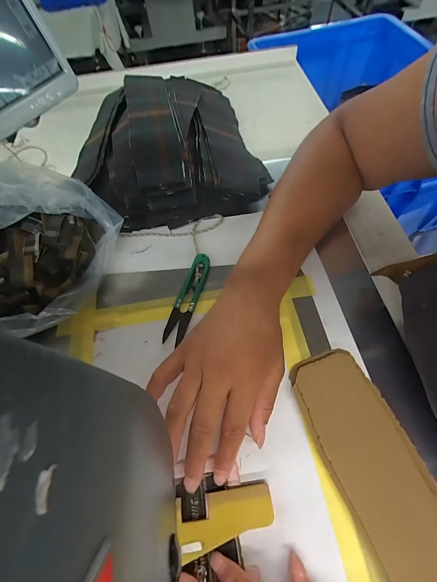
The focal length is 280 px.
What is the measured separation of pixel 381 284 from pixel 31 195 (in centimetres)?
35.9

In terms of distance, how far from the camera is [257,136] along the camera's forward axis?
448 millimetres

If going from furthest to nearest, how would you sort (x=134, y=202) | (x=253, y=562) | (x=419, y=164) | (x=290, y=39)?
1. (x=290, y=39)
2. (x=134, y=202)
3. (x=419, y=164)
4. (x=253, y=562)

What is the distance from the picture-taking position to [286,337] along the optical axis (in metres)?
0.276

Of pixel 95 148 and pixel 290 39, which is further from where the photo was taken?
pixel 290 39

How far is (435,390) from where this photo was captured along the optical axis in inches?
8.60

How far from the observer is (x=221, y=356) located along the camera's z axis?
0.714 ft

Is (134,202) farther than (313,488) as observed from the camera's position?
Yes

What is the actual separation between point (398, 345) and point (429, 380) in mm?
74

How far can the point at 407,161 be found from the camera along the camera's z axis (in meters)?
0.277

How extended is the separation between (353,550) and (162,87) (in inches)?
22.75

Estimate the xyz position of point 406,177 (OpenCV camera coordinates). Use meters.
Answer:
(0.190, -0.115, 0.286)

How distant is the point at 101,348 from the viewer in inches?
11.14

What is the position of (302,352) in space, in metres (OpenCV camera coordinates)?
(0.080, 0.059, 0.268)

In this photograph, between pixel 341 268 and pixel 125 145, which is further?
pixel 341 268

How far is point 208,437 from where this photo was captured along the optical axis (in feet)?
0.659

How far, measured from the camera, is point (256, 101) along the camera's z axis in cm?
50.2

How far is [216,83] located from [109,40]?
5.670ft

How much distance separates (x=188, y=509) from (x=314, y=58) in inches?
38.20

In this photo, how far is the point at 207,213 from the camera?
0.349 meters

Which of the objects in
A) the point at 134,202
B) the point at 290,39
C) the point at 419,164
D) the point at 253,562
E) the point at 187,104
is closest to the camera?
the point at 253,562

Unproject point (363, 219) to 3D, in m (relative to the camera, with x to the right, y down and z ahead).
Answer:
(0.183, -0.090, 0.356)
